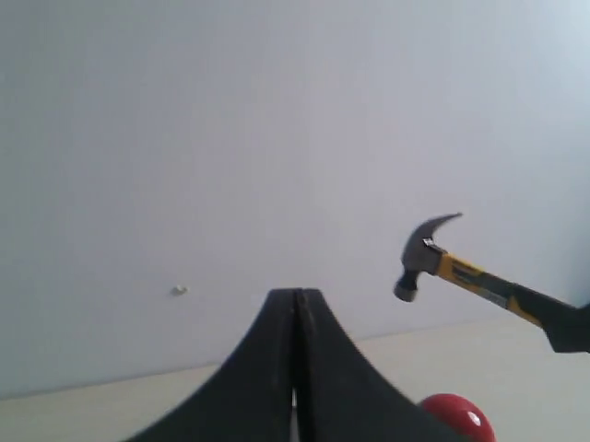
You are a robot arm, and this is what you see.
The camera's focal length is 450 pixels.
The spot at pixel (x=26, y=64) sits 0.535 metres from the camera.
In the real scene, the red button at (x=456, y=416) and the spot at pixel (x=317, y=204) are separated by 0.353 metres, point to point.
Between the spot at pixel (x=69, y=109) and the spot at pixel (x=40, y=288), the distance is 0.233 metres.
